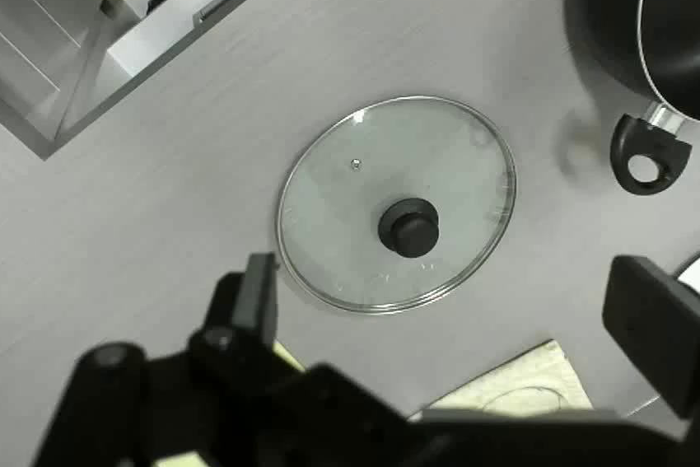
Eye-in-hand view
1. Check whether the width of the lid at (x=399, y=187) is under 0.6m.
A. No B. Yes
B.
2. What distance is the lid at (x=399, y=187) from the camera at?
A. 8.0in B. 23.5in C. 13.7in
B.
